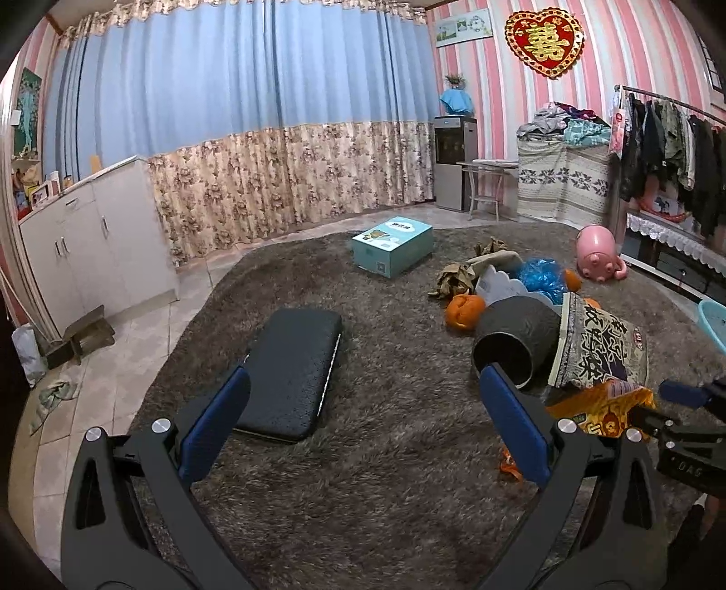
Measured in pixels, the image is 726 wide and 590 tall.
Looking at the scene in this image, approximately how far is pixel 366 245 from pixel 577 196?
2.007 meters

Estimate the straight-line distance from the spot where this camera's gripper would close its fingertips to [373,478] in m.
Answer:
0.087

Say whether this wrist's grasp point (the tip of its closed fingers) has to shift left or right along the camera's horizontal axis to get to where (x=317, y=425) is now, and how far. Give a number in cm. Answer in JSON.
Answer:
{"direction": "left", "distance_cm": 3.3}

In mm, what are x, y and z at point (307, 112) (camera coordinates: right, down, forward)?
(-475, -1508, 2024)

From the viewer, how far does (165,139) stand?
1.483m

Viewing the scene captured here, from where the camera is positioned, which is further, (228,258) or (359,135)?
(359,135)

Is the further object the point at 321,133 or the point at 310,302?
the point at 321,133

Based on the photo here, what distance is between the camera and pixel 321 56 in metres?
1.831

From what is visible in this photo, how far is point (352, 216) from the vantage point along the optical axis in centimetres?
268.9

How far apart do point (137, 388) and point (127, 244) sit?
905mm

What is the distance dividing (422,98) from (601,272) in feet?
9.790

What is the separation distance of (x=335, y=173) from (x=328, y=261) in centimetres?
223.8

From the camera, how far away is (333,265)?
41.9cm

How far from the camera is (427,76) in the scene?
94.21 inches

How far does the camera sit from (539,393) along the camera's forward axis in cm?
18.4

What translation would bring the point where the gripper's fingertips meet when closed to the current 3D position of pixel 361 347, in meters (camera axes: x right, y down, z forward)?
(-0.001, 0.021, 0.134)

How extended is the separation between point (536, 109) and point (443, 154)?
44.49 inches

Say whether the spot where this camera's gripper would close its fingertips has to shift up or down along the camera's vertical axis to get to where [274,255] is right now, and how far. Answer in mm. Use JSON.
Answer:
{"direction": "up", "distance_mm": 92}

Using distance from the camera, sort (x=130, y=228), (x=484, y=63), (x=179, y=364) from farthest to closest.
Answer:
(x=484, y=63) > (x=130, y=228) > (x=179, y=364)

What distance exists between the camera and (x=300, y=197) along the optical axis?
92.02 inches

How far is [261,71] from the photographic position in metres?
1.632

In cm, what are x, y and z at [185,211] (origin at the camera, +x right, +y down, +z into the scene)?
(-137.6, -60.6, 180.5)

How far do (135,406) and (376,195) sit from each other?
2.638m

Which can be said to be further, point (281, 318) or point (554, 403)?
point (281, 318)

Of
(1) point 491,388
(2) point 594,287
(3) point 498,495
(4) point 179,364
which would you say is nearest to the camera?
(1) point 491,388

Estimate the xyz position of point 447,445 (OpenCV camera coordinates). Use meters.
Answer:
(0.057, 0.106, 0.163)

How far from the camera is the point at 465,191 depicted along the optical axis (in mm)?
2596
